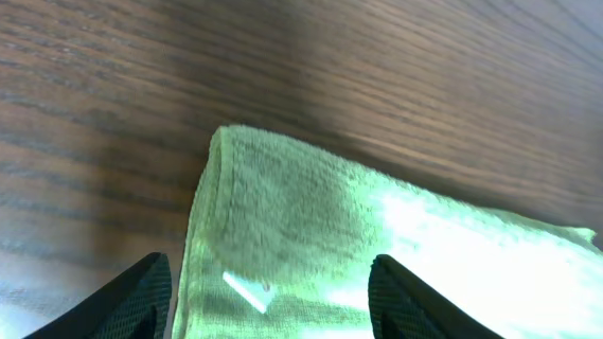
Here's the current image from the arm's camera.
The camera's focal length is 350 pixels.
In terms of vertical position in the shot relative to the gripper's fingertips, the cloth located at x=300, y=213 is further up.
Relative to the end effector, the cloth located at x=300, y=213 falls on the right.
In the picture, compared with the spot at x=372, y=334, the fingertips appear higher.
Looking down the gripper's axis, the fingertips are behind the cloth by 4.5 centimeters.
